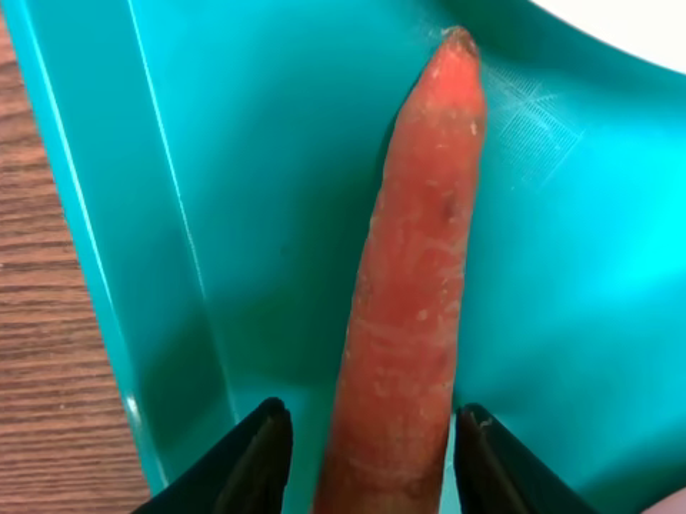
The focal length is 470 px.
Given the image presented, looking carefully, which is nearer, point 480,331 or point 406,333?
point 406,333

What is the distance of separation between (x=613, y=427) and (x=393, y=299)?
0.208 ft

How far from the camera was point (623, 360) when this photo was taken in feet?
0.311

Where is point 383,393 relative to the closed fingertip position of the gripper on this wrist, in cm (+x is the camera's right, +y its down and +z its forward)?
(0.1, -1.1, -1.7)

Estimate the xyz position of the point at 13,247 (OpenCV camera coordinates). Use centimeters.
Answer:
(-7.7, -0.2, 11.4)

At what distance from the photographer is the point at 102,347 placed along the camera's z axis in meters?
0.117

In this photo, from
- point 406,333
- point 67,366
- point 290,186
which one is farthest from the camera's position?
point 67,366

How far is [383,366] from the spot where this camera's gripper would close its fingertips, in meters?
0.022

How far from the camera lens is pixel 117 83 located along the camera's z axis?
0.310ft

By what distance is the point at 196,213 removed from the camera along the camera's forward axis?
4.06 inches

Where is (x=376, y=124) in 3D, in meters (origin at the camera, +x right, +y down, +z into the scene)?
(0.007, -0.026, 0.092)

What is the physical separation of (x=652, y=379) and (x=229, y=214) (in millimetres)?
98

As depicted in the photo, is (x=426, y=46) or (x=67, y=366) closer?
(x=426, y=46)

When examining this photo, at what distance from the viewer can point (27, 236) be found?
11.3cm

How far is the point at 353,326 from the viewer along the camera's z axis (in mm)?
83

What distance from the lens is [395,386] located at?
0.078 meters

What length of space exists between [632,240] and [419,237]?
47mm

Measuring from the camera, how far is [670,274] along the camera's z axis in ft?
0.293

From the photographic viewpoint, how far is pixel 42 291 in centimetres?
11.6

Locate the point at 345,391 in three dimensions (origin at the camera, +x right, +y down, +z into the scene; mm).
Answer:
(1, 24, 82)

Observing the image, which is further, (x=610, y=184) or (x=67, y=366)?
(x=67, y=366)

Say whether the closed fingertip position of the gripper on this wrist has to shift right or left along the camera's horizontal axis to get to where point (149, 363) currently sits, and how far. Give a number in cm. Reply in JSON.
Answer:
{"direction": "left", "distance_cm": 4.6}

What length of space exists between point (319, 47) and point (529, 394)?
0.280ft

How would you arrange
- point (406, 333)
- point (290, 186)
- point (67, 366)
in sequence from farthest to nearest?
point (67, 366) > point (290, 186) > point (406, 333)

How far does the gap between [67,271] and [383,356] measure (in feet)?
0.265

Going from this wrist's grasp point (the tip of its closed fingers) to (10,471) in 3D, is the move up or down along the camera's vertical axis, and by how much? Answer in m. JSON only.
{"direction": "down", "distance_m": 0.024}

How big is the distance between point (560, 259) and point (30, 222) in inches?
4.68
